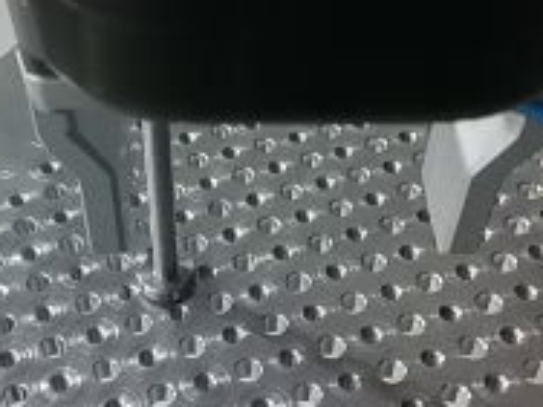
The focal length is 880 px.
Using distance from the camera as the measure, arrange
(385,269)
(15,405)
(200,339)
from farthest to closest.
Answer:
(385,269), (200,339), (15,405)

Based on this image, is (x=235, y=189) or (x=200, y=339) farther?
(x=235, y=189)

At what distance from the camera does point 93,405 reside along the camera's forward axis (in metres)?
0.27

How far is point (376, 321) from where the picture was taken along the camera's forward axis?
294 mm

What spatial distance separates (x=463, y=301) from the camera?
0.30 metres

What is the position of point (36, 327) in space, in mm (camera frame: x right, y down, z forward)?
(-78, 41, 286)

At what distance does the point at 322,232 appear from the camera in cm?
32.1

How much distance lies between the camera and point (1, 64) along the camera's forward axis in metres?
0.39

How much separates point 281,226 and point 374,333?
55 mm

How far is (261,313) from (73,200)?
87 mm

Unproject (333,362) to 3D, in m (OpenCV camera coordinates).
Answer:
(0.020, 0.050, 0.282)

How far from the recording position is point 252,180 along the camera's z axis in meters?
0.34

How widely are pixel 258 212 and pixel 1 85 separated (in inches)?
5.37

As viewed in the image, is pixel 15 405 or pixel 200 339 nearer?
pixel 15 405

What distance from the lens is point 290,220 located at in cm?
32.5

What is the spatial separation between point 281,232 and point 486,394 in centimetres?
9.0

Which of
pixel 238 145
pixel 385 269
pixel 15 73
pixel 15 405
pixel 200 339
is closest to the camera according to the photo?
pixel 15 405

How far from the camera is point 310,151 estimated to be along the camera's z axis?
35.3 centimetres

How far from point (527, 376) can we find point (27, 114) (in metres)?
0.22

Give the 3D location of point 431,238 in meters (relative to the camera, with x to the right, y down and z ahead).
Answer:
(0.058, 0.012, 0.322)

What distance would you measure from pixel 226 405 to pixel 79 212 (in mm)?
98

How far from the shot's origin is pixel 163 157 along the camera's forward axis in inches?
10.11

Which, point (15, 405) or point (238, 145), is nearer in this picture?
point (15, 405)
